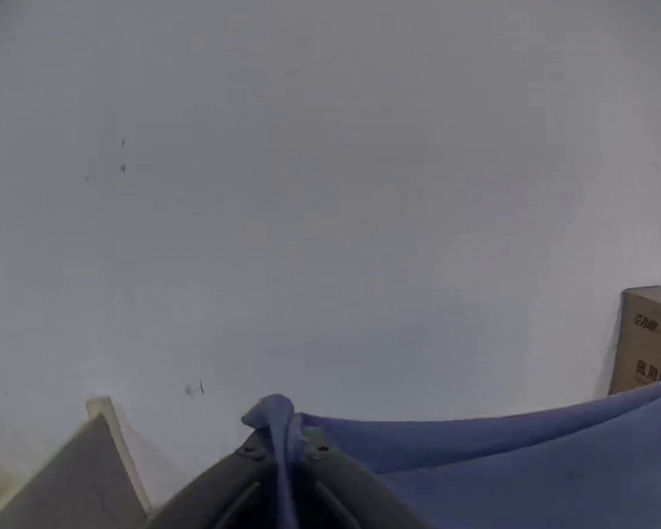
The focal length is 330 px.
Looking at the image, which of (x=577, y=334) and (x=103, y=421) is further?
(x=577, y=334)

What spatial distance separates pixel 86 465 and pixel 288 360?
1.784 feet

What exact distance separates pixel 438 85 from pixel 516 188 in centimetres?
28.8

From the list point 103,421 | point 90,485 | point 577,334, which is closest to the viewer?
point 90,485

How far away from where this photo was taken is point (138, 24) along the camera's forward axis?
23.15 inches

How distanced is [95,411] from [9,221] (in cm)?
58.7

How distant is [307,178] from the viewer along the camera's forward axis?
0.668 metres

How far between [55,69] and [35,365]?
844mm

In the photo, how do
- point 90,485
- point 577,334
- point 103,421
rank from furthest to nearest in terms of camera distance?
point 577,334, point 103,421, point 90,485

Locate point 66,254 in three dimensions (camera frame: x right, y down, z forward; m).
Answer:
(-0.647, -0.039, 0.647)

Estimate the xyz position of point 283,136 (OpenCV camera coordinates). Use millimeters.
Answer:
(-91, -267, 653)

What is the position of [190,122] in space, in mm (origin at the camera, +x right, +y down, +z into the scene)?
(-291, -315, 636)

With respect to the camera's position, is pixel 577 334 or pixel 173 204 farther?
pixel 577 334

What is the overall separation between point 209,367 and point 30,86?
36.80 inches

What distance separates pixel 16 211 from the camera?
2.027 ft

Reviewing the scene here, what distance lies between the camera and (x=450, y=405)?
75.1 cm

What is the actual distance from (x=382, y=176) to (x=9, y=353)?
116.2 centimetres

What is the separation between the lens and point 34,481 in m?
0.356

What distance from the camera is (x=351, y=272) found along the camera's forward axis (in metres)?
0.697

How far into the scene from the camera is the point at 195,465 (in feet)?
2.387

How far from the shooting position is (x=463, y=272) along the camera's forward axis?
0.713 metres

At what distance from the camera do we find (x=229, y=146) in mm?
649
